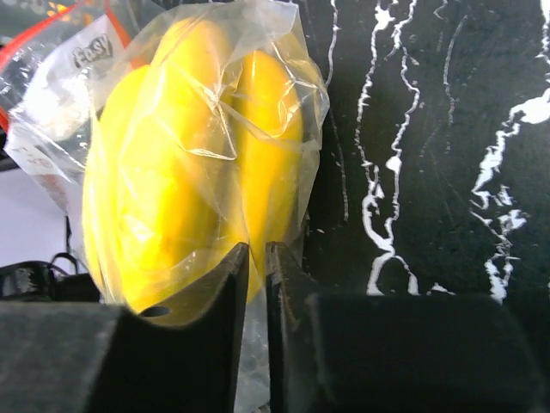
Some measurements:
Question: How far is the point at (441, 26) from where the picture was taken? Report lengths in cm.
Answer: I'd say 13.9 centimeters.

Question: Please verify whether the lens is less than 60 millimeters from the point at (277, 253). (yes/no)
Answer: no

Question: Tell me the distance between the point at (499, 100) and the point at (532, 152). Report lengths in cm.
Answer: My estimate is 2.3 centimeters.

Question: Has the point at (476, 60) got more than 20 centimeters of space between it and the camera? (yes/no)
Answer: no

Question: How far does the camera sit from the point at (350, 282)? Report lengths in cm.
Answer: About 18.0 centimeters.

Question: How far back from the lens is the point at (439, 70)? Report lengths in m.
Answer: It's about 0.141 meters away.

